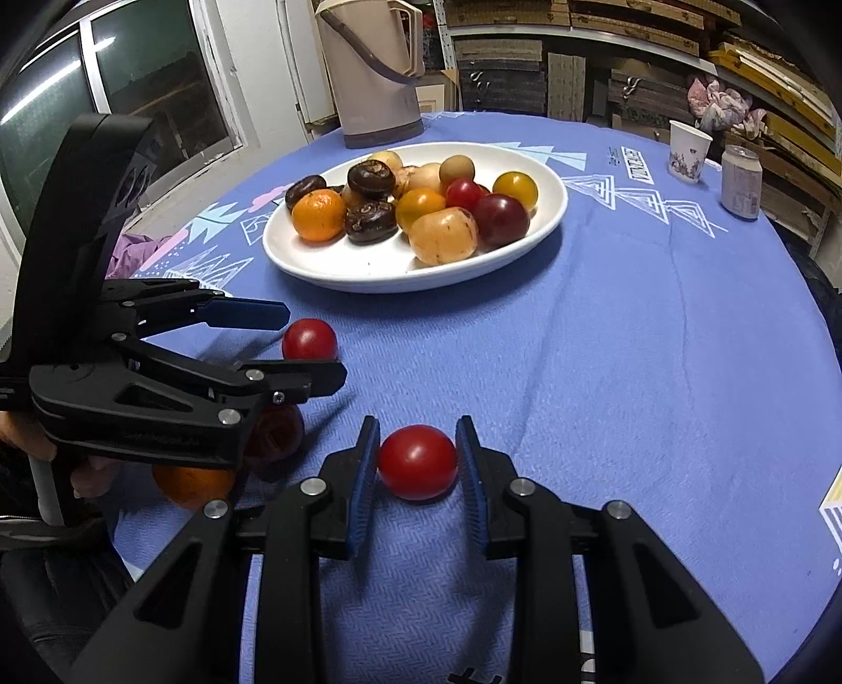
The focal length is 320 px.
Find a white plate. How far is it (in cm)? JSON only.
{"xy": [400, 275], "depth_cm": 16.5}
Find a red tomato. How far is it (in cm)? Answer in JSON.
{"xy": [309, 340], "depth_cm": 16.1}
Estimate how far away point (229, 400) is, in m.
0.10
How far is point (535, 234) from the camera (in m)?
0.17
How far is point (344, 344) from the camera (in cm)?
18.9
